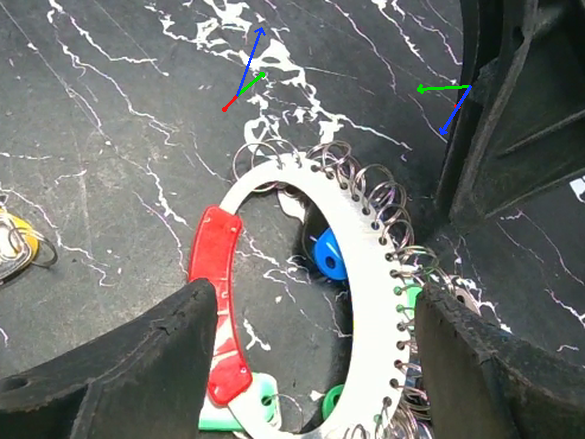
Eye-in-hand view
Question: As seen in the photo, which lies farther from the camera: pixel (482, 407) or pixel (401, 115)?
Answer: pixel (401, 115)

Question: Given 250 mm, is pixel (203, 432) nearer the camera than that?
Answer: Yes

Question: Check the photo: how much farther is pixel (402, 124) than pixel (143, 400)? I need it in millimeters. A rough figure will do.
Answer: 193

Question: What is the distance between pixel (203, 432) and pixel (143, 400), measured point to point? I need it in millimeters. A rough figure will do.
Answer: 114

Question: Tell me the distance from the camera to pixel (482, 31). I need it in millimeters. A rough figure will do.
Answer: 215

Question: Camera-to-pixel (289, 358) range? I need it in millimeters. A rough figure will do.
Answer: 212

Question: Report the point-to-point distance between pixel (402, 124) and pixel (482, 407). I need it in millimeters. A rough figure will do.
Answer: 218

